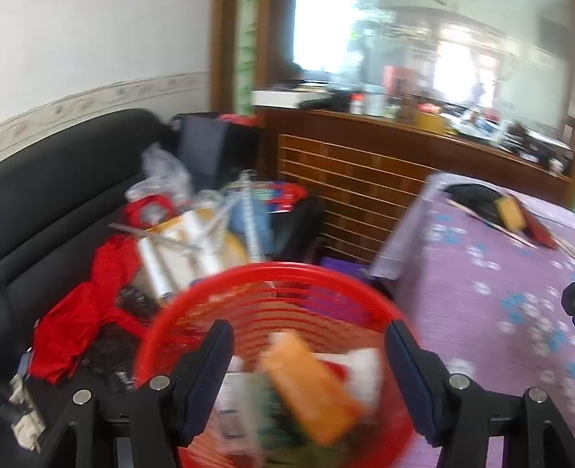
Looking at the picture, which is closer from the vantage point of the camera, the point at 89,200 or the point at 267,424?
the point at 267,424

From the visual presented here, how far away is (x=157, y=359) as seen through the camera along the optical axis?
177mm

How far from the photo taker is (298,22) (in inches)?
40.03

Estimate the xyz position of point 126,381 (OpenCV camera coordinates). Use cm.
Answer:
(-34.3, 29.7, 46.8)

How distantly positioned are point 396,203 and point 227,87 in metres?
0.902

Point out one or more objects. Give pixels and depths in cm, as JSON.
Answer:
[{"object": "red basket", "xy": [275, 386], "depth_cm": 22.4}, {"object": "orange packet", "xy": [312, 388], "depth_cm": 20.9}, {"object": "purple flowered tablecloth", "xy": [522, 321], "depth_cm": 24.0}]

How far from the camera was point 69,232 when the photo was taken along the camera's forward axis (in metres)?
0.687

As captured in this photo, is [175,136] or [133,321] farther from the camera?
[175,136]

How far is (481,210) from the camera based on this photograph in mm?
432

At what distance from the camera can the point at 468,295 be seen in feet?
0.917

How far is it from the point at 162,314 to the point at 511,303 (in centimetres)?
37.9

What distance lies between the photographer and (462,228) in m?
0.406

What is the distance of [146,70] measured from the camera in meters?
1.024

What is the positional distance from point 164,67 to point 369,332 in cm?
140.0

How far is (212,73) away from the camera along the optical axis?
110.8 centimetres

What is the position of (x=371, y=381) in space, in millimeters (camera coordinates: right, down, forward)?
(68, 121, 207)

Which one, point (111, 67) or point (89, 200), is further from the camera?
point (111, 67)

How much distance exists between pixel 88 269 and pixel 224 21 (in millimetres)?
1113
